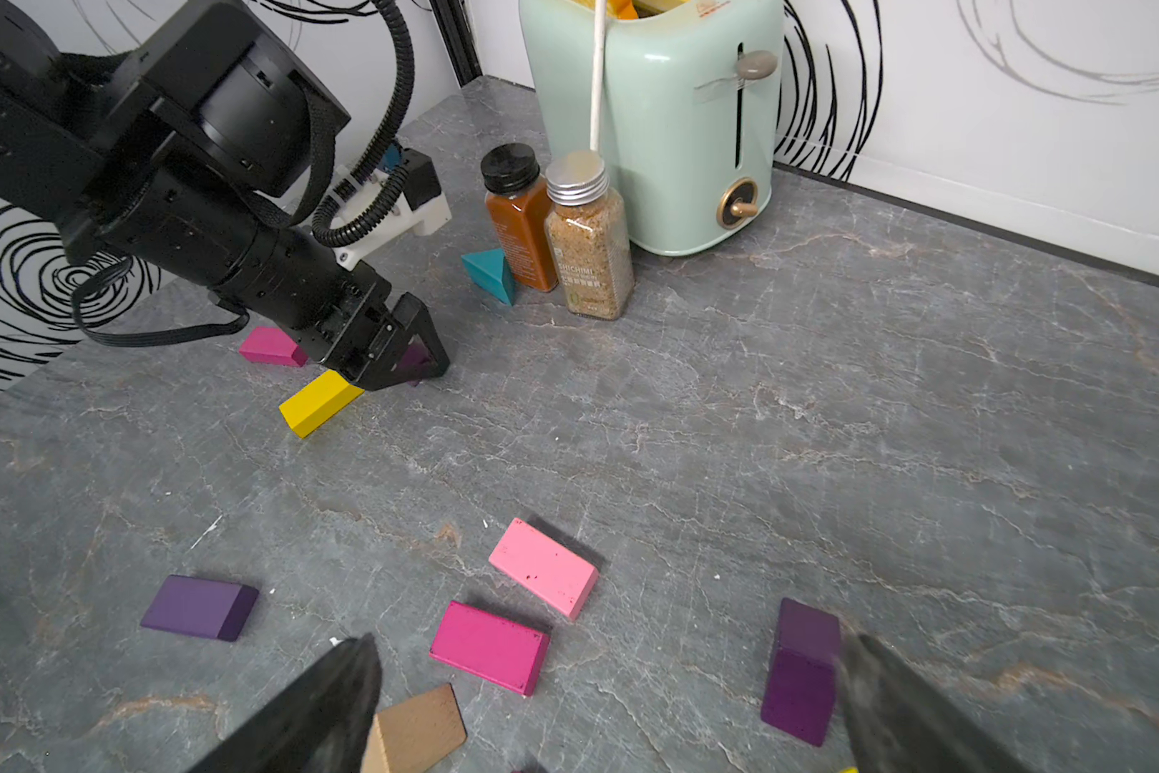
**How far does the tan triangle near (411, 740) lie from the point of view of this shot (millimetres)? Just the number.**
238

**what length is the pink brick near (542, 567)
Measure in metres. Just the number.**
0.063

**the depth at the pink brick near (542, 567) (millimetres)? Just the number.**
281

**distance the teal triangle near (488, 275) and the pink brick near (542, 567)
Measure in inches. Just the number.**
9.3

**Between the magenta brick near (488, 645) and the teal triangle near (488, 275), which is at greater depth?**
teal triangle

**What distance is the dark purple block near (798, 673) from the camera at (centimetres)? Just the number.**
22.7

